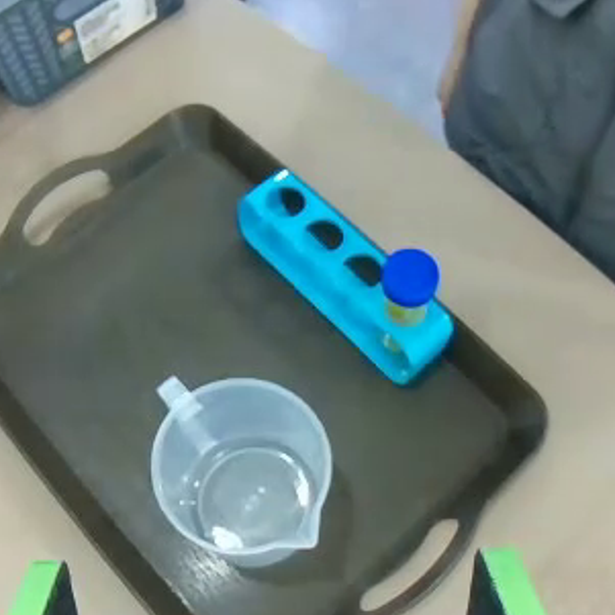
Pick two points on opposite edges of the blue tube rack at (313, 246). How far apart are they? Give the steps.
Real size ~ 17.2 cm
Opposite edges: (255, 188), (433, 359)
Size in the image = sqrt((433 - 255)**2 + (359 - 188)**2) = 247 px
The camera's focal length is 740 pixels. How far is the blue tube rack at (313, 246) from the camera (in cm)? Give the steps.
Depth = focal length * real size / size in the image = 740 * 17.2 / 247 = 51.5 cm
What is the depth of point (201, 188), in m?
0.588
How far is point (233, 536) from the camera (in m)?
0.481
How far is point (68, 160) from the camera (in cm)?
61.3
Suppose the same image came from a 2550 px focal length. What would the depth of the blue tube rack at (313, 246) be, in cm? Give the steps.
Depth = focal length * real size / size in the image = 2550 * 17.2 / 247 = 177.6 cm
